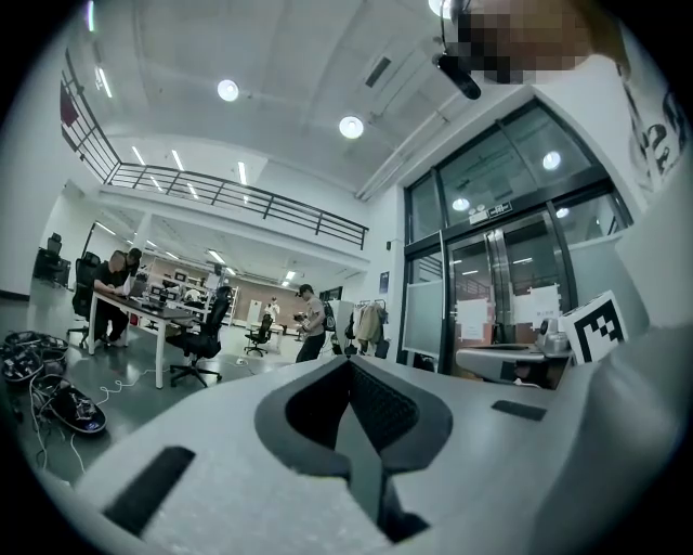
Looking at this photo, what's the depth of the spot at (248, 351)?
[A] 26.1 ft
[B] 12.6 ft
B
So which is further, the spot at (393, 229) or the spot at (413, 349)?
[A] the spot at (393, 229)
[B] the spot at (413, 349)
A
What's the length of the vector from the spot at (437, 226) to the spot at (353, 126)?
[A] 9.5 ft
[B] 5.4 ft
A
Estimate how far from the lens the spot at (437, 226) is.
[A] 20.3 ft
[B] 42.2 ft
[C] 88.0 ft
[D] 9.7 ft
D
